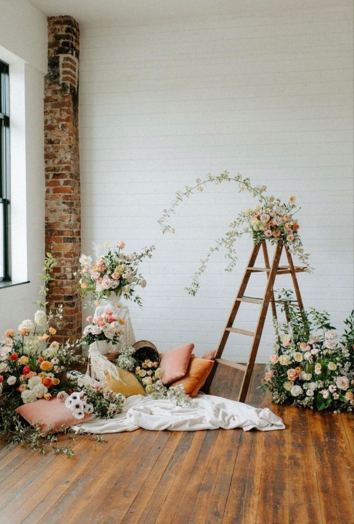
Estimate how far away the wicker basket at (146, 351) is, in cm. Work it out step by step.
Endpoints: (134, 355), (159, 355)
Actual size ≈ 24.7 cm
Size in the image = 159 - 134 = 25 px
Focal length ≈ 530 px
Distance = focal length · actual size / size in the image = 530 · 24.7 / 25 = 523.6 cm
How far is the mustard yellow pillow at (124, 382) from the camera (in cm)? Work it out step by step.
Endpoints: (107, 378), (145, 394)
Actual size ≈ 35.4 cm
Size in the image = √((145 - 107)² + (394 - 378)²) = 41 px
Distance = focal length · actual size / size in the image = 530 · 35.4 / 41 = 457.6 cm
